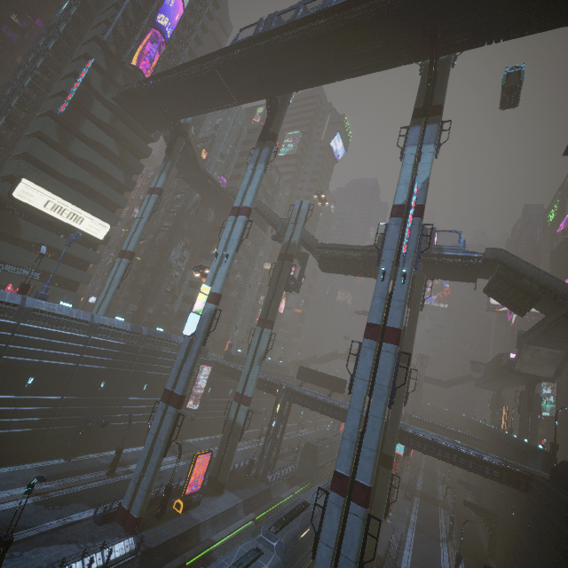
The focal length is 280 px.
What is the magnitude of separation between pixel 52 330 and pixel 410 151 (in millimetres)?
34381

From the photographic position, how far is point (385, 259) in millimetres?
19750

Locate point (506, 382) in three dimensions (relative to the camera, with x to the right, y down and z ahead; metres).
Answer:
(43.52, 19.20, 55.59)

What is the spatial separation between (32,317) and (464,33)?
136ft

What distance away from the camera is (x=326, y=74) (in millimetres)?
26547

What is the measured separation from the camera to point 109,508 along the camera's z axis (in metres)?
22.6

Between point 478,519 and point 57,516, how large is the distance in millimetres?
55607

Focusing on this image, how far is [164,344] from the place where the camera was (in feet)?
122

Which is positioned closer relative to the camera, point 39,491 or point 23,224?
point 39,491

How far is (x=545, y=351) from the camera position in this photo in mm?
38375

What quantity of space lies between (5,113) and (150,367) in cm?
3391

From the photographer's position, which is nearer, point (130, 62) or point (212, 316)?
point (212, 316)

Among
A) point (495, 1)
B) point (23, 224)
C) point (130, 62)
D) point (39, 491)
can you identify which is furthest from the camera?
point (130, 62)

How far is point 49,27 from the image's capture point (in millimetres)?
38875

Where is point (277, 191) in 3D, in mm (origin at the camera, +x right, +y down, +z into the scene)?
(-1699, -23676, 72500)

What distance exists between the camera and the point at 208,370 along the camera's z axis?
44.2 metres

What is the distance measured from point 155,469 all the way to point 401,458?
4988 centimetres

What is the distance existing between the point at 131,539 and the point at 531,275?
1516 inches

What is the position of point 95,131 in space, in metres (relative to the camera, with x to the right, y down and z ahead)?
(-24.61, -19.86, 37.06)

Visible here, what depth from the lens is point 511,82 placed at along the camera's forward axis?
27.5 m

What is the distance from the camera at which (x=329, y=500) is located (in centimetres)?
1623

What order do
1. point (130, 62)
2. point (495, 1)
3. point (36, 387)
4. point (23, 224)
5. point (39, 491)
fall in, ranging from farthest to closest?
point (130, 62), point (23, 224), point (36, 387), point (39, 491), point (495, 1)

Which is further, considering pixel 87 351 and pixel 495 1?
pixel 87 351
